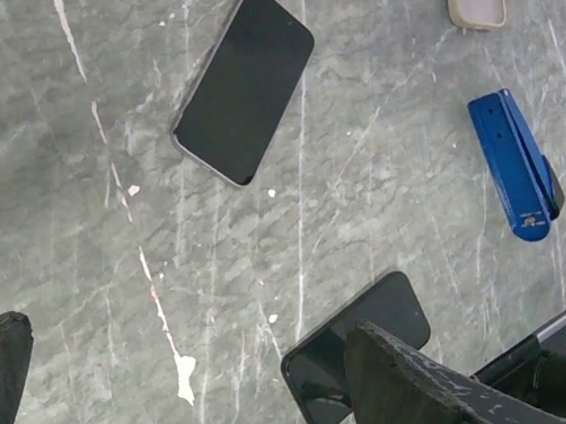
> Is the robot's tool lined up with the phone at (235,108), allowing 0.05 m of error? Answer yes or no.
No.
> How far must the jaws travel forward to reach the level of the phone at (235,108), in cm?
Around 26.9 cm forward.
